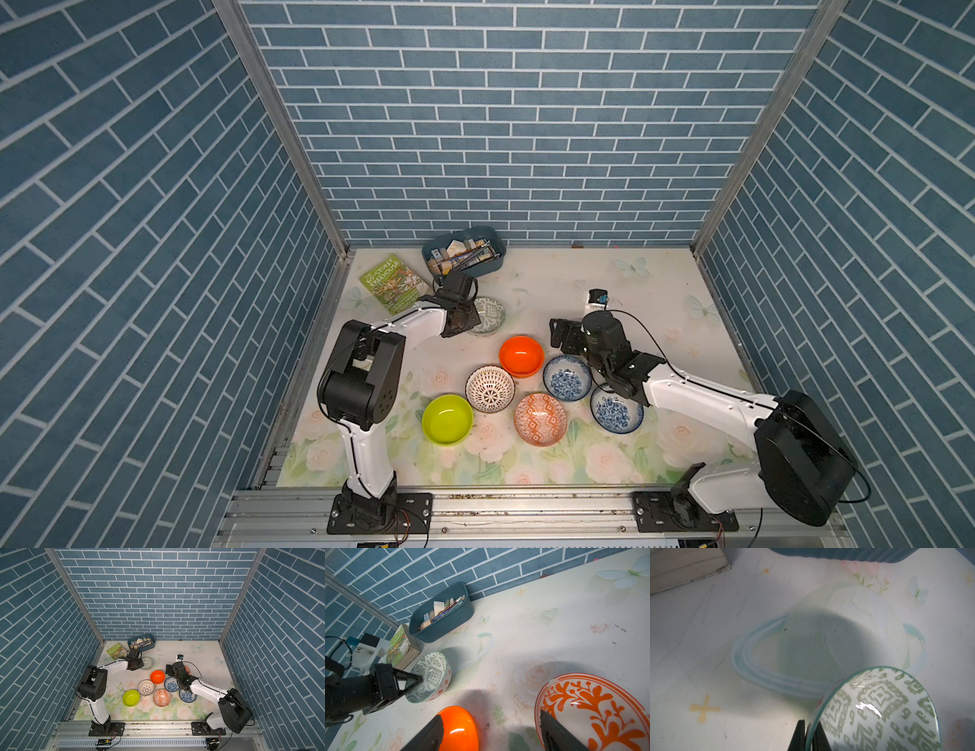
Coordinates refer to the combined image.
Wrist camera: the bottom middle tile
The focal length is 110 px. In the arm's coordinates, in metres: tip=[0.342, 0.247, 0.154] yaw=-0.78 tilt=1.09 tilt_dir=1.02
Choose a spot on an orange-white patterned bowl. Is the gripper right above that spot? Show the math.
Orange-white patterned bowl: at (588, 706)
Spot straight below the gripper: (520, 726)
Gap right in the picture ≈ 0.109 m
Gap up in the picture ≈ 0.025 m
Picture right, in the arm's axes = (cos(yaw), sin(yaw)) = (cos(-0.78), sin(-0.78)) = (0.711, -0.703)
Picture up, in the arm's axes = (-sin(yaw), cos(yaw)) = (0.703, 0.711)
Move = gap right × picture right + gap up × picture up = 0.109 × (0.711, -0.703) + 0.025 × (0.703, 0.711) = (0.095, -0.059) m
Target = tip + move = (0.342, 0.247) + (0.095, -0.059) = (0.437, 0.188) m
Length of the move = √(0.095² + (-0.059)²) = 0.112 m
Lined up (within 0.02 m)? 0.112 ≥ 0.02, so no
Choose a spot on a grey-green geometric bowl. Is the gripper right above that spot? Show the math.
Grey-green geometric bowl: at (428, 676)
Spot straight below the gripper: (520, 726)
Gap right in the picture ≈ -0.214 m
Gap up in the picture ≈ 0.104 m
Picture right, in the arm's axes = (cos(yaw), sin(yaw)) = (cos(-0.78), sin(-0.78)) = (0.711, -0.703)
Picture up, in the arm's axes = (-sin(yaw), cos(yaw)) = (0.703, 0.711)
Move = gap right × picture right + gap up × picture up = -0.214 × (0.711, -0.703) + 0.104 × (0.703, 0.711) = (-0.079, 0.224) m
Target = tip + move = (0.342, 0.247) + (-0.079, 0.224) = (0.263, 0.471) m
Length of the move = √((-0.079)² + 0.224²) = 0.238 m
Lined up (within 0.02 m)? 0.238 ≥ 0.02, so no
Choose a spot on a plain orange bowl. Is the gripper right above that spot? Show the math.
Plain orange bowl: at (460, 727)
Spot straight below the gripper: (520, 726)
Gap right in the picture ≈ -0.113 m
Gap up in the picture ≈ -0.002 m
Picture right, in the arm's axes = (cos(yaw), sin(yaw)) = (cos(-0.78), sin(-0.78)) = (0.711, -0.703)
Picture up, in the arm's axes = (-sin(yaw), cos(yaw)) = (0.703, 0.711)
Move = gap right × picture right + gap up × picture up = -0.113 × (0.711, -0.703) + (-0.002) × (0.703, 0.711) = (-0.082, 0.078) m
Target = tip + move = (0.342, 0.247) + (-0.082, 0.078) = (0.260, 0.325) m
Length of the move = √((-0.082)² + 0.078²) = 0.113 m
Lined up (within 0.02 m)? 0.113 ≥ 0.02, so no
